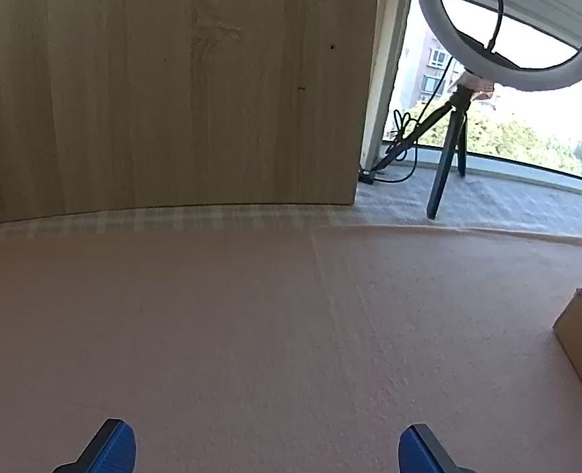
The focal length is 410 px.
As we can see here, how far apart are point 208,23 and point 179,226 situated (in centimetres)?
24.4

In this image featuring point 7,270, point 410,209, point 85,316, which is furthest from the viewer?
point 410,209

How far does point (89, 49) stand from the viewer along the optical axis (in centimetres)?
39.1

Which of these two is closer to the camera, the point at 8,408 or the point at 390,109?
the point at 8,408

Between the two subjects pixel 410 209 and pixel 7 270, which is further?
pixel 410 209

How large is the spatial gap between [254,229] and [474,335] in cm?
27.5

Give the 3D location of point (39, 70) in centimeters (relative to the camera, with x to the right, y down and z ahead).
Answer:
(-28.7, -21.2, 38.5)

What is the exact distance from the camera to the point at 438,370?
1.124 feet

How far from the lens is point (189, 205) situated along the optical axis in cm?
50.5

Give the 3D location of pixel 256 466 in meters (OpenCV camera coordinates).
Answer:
(-0.023, 0.163, 0.255)

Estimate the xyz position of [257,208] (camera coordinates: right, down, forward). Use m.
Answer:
(-0.042, -0.036, 0.515)

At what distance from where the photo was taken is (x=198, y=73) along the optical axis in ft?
1.423

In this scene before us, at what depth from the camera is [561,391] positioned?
333 mm

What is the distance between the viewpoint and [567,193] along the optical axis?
75.2 centimetres

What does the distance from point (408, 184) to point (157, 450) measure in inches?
20.58

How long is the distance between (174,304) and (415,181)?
441mm

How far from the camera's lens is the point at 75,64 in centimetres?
39.5

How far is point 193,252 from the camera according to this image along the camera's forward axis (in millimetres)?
434

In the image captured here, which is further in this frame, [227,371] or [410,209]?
[410,209]

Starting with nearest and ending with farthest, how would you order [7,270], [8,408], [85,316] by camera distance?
[8,408] < [85,316] < [7,270]

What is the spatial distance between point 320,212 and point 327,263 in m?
0.102

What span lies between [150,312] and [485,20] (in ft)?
1.809

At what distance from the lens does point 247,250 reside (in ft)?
1.464
